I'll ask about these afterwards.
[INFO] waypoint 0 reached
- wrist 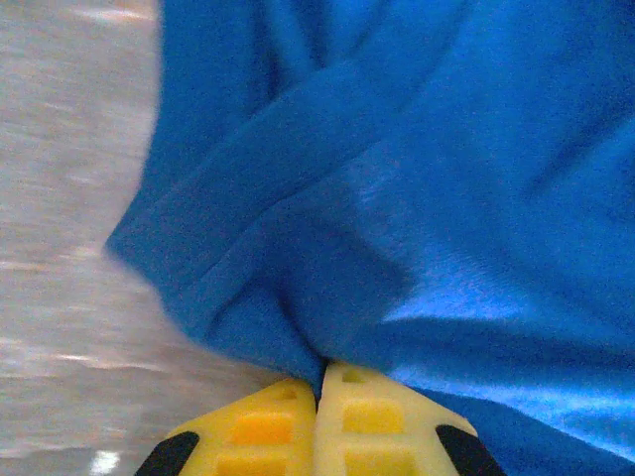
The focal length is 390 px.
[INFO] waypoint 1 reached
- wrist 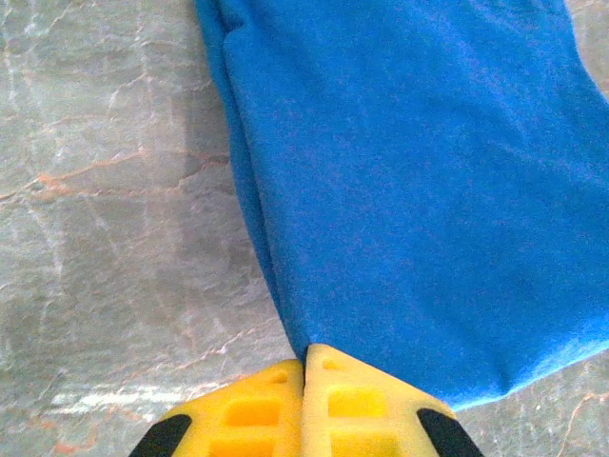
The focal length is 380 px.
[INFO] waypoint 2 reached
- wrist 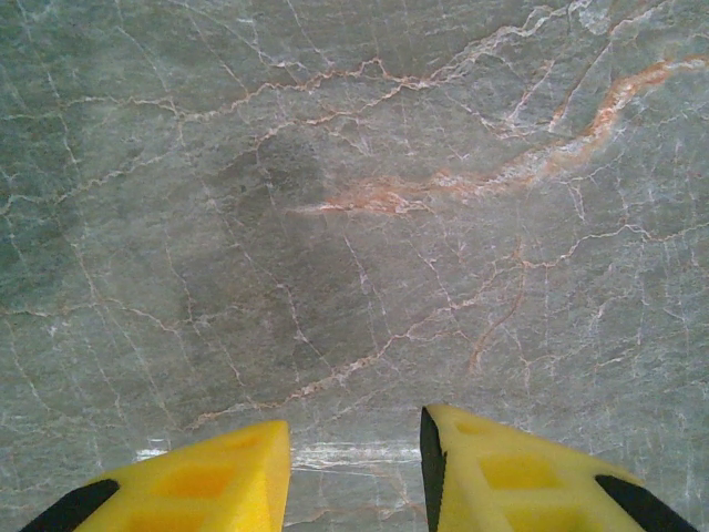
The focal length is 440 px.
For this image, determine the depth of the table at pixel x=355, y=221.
12.4 cm from the camera.
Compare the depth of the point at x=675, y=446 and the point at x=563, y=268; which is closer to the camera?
It looks like the point at x=563, y=268 is nearer.
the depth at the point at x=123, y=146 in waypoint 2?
Somewhere near 10.9 cm.
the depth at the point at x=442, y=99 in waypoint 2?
That's 12.1 cm.
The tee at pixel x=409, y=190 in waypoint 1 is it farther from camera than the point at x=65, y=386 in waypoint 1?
Yes
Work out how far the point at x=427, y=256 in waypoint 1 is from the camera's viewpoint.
Close to 18.5 cm.
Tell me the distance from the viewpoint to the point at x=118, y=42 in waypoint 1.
Roughly 14.8 cm.
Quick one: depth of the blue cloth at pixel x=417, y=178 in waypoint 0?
It's about 9.6 cm away.
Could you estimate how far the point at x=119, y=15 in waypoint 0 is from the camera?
8.8 cm from the camera.
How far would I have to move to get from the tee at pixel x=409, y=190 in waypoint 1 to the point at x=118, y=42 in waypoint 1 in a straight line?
About 14.7 cm.
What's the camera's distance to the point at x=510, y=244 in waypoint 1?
19.8 cm.
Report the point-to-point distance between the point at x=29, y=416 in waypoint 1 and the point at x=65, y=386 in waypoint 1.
I'd say 1.4 cm.
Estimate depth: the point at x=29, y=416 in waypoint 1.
It's about 13.8 cm away.
